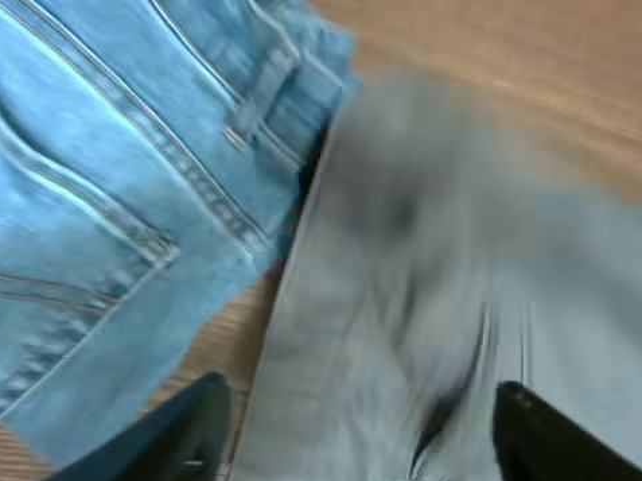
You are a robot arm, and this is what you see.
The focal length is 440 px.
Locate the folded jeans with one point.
[54, 202]
